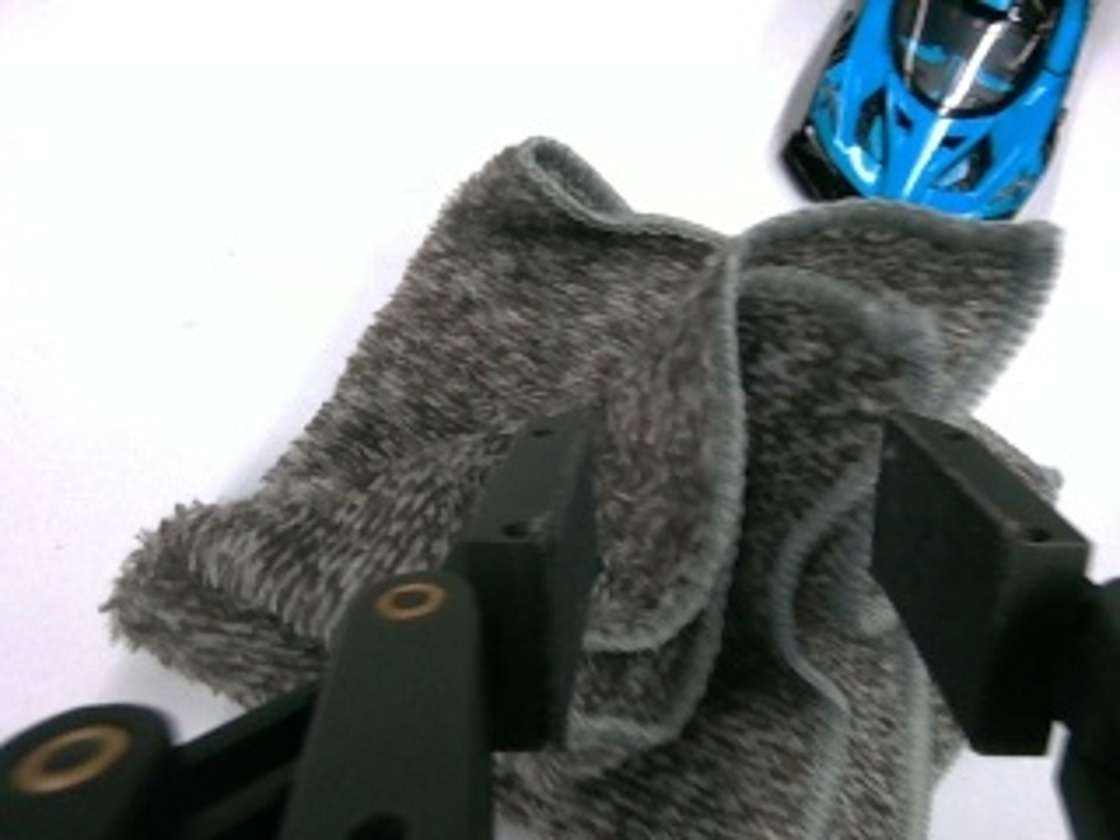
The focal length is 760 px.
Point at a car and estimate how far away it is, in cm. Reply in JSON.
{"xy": [932, 113], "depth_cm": 20.9}
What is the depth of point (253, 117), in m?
0.203
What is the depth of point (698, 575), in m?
0.121
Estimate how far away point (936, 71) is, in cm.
21.1
